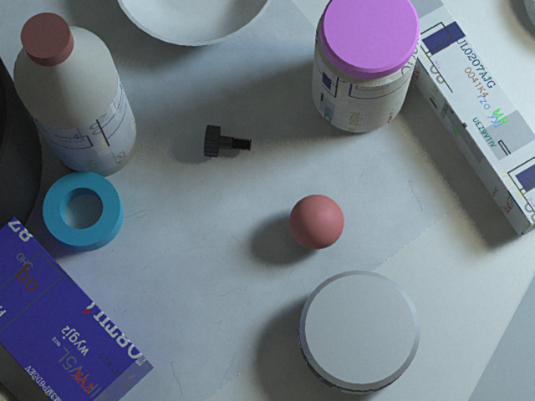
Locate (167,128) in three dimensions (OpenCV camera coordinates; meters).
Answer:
(-0.077, -0.056, 0.850)

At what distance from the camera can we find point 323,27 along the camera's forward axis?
74.1cm

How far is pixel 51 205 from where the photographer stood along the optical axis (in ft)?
2.671

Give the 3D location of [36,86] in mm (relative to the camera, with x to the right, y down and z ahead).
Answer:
(-146, -72, 696)

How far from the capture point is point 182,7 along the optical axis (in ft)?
2.863

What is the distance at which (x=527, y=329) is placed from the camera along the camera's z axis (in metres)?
1.512

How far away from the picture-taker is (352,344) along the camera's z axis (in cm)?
76.8

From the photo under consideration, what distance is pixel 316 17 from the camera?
0.874 meters

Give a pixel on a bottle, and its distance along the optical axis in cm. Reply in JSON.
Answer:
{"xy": [74, 95], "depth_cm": 70.0}

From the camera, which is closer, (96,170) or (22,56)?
(22,56)

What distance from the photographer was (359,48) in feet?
2.413

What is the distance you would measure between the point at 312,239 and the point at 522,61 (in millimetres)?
228

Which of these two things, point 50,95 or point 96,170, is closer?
point 50,95

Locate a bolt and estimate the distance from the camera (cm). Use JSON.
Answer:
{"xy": [221, 142], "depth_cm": 82.9}

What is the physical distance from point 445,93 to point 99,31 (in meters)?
0.277

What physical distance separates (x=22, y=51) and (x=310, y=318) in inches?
10.54

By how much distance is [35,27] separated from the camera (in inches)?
26.21

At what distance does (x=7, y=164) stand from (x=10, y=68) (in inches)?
5.91

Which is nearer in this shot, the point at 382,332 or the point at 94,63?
the point at 94,63
